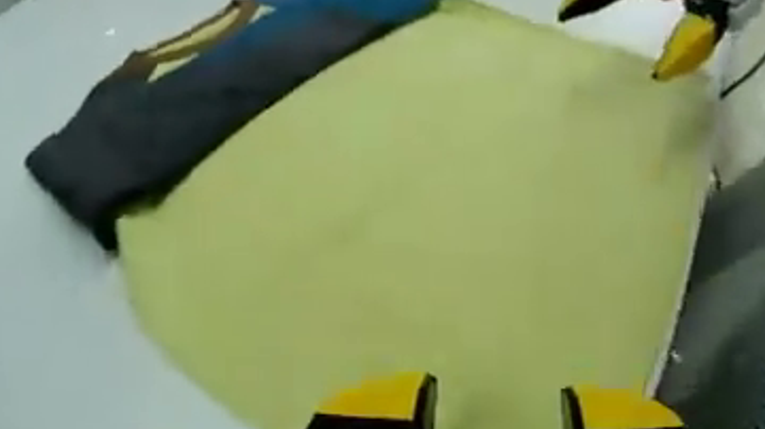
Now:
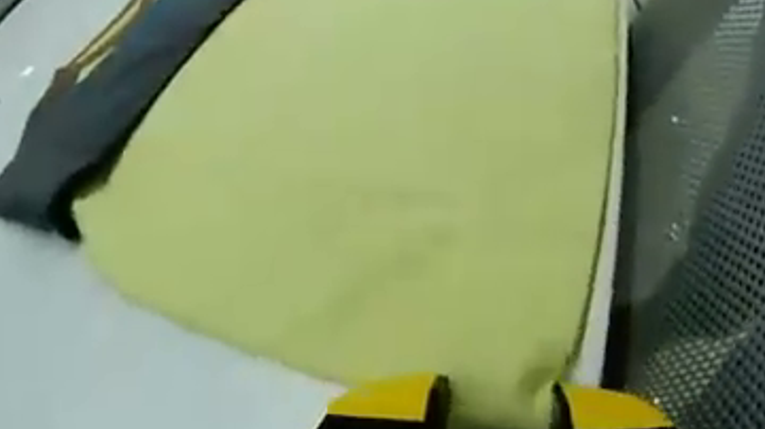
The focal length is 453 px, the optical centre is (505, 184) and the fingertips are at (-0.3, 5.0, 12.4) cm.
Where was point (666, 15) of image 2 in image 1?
[743, 210]
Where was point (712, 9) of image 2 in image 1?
out of view
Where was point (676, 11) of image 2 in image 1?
[755, 209]
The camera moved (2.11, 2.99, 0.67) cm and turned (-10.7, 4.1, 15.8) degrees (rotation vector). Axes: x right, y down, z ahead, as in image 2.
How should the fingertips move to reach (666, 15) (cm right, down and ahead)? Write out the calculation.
In image 1: (743, 210)
Lens distortion: too large to triangulate
Depth by eye ≈ 22.0 cm
Right of the camera ≈ 8.6 cm
Down from the camera ≈ -9.0 cm
From the fingertips = (right, down, depth) − fingertips = (8.6, -9.0, 22.0) − (-0.3, 5.0, 12.4) = (8.9, -14.0, 9.6) cm
Between the fingers? no
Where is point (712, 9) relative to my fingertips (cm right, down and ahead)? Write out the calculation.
In image 1: out of view, so can't triangulate
Depth by eye ≈ 18.0 cm
Right of the camera ≈ 9.4 cm
Down from the camera ≈ -8.0 cm
From the fingertips = (right, down, depth) − fingertips = (9.4, -8.0, 18.0) − (-0.3, 5.0, 12.4) = (9.7, -13.0, 5.6) cm
Between the fingers? no
